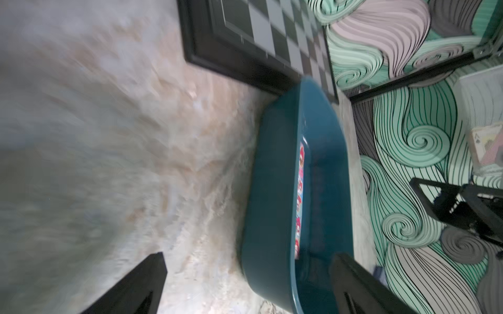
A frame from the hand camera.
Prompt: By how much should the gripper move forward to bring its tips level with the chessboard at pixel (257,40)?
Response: ~15.5 centimeters

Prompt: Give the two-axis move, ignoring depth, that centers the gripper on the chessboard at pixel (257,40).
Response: right 1.0 centimeters / up 10.9 centimeters

